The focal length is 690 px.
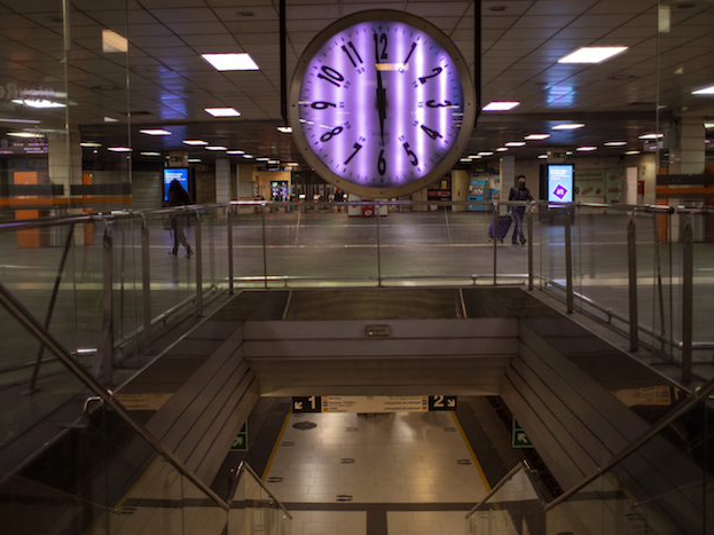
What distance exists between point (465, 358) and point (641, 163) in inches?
1350

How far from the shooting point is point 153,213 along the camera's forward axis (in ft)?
15.7

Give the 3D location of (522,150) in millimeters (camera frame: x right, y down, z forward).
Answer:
(7675, -5436, 31839)

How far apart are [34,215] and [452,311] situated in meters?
4.25

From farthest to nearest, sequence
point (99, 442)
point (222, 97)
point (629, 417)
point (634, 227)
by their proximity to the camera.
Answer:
point (222, 97)
point (634, 227)
point (629, 417)
point (99, 442)

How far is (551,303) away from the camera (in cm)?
695

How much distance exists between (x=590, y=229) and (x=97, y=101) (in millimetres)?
11242

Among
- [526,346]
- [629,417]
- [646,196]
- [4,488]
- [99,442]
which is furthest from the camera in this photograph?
[646,196]

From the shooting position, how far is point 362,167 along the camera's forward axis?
314cm

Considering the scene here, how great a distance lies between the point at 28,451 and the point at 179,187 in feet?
34.1

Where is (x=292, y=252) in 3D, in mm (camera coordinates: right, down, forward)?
(-814, -189, 8742)

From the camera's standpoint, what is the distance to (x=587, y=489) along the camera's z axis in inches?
161

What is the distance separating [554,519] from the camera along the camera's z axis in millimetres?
4983

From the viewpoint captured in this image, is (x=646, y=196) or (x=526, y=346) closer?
(x=526, y=346)

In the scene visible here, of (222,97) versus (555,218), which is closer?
(555,218)

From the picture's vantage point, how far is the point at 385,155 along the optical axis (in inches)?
123

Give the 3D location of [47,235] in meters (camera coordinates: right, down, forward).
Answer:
(-1.54, -0.16, 3.46)

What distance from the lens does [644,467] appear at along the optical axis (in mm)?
3341

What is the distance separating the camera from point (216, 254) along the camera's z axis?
24.2 feet

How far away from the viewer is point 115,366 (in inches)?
166

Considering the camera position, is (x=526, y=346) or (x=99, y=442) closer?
(x=99, y=442)

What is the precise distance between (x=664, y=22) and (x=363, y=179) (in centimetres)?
633

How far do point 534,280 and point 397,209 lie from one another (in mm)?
1848
